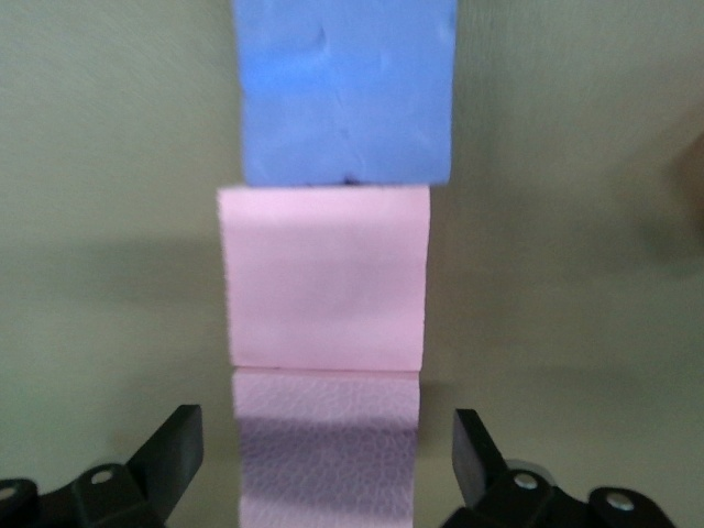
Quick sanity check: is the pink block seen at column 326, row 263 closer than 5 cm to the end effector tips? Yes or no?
no
